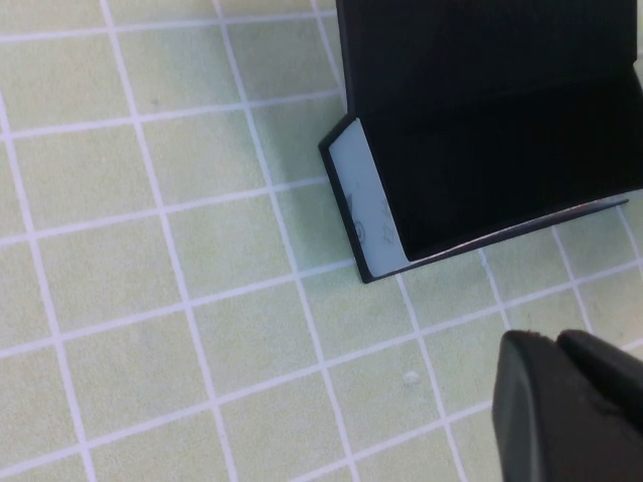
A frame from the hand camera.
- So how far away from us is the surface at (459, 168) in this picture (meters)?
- 0.251 m
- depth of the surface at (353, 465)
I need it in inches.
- 9.7 in
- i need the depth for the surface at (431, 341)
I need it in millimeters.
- 272 mm
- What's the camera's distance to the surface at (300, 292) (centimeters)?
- 25.7 cm
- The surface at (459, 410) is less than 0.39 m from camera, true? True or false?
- true
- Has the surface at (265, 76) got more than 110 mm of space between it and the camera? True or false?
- true
